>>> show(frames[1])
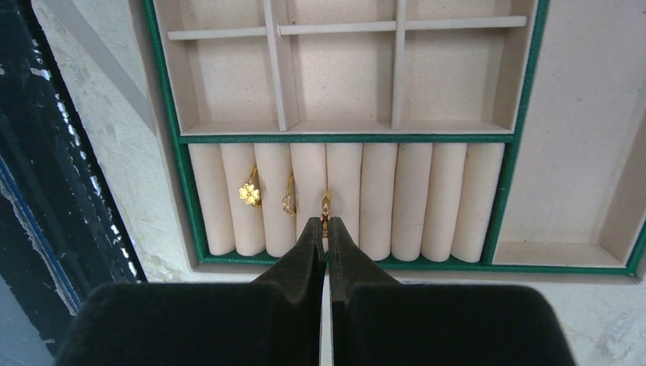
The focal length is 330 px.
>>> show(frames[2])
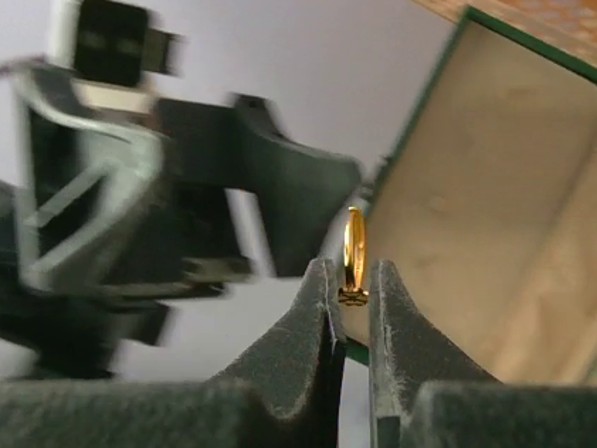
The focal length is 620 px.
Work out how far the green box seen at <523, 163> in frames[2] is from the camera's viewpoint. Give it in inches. 14.5
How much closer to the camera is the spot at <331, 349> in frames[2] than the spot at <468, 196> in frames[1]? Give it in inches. 2.3
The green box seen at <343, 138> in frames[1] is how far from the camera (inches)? 5.5
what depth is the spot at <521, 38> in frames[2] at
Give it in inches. 13.7
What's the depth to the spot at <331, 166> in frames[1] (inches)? 5.9
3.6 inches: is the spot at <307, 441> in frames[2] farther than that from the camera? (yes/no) no
